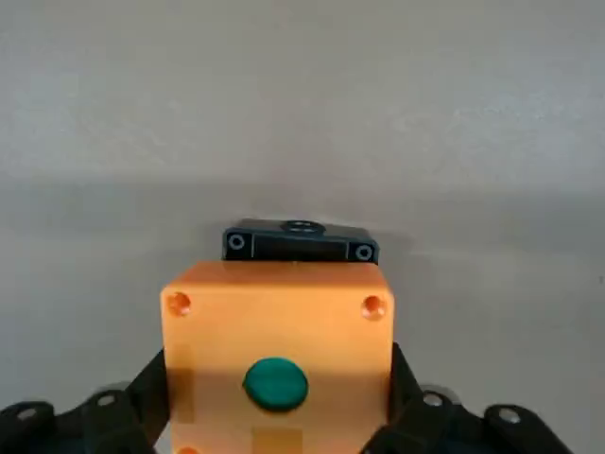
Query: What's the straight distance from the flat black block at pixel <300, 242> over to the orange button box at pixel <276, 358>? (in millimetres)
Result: 54 millimetres.
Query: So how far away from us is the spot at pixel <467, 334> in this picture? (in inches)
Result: 7.8 inches.
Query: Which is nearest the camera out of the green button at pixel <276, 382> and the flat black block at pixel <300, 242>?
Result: The green button.
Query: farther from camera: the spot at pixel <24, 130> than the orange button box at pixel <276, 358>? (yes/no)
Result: Yes.
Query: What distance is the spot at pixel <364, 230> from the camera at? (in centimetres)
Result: 18.6 centimetres.
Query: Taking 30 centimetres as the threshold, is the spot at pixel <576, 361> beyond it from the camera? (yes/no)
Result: No.
